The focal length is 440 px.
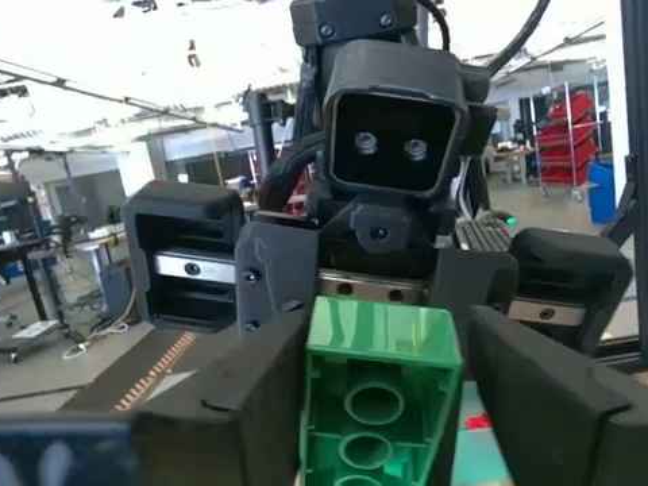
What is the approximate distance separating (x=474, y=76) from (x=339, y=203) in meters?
0.072

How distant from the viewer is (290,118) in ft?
3.502

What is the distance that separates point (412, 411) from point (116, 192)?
5687 millimetres

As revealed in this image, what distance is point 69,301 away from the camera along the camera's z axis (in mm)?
4593

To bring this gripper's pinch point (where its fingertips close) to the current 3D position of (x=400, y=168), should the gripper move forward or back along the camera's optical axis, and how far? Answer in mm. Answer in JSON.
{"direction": "forward", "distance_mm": 51}

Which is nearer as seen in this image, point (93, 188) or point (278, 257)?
point (278, 257)

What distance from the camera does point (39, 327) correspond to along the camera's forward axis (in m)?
4.232

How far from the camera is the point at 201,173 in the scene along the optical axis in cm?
528.6

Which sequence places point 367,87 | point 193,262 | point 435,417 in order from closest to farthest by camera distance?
point 435,417, point 367,87, point 193,262

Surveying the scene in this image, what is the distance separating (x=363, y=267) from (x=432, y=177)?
0.043m

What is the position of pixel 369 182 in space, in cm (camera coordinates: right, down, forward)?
(1.7, -2.2, 16.2)

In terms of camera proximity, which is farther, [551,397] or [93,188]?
[93,188]

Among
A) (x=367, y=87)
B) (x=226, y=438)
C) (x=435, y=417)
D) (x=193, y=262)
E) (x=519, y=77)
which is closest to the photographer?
(x=226, y=438)

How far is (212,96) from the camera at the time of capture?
4.870 meters

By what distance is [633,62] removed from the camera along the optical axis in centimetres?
49.3

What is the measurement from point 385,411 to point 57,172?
5.871 m

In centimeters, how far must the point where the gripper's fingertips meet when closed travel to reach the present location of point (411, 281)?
6.3

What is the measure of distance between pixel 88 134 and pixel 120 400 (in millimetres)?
3498

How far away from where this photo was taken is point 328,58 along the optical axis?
20.4cm

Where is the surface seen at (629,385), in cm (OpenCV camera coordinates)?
(4.6, 2.1, 6.2)

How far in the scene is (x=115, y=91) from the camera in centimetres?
457.6

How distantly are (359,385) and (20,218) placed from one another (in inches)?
184.89

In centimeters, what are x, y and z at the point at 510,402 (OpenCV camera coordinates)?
(3.5, 3.0, 8.0)

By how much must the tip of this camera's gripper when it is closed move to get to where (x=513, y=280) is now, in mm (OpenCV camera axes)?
(49, -7, 40)

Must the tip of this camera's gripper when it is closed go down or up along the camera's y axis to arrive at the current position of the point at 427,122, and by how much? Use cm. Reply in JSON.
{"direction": "up", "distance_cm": 6.2}

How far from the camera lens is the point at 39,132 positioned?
4.972 metres
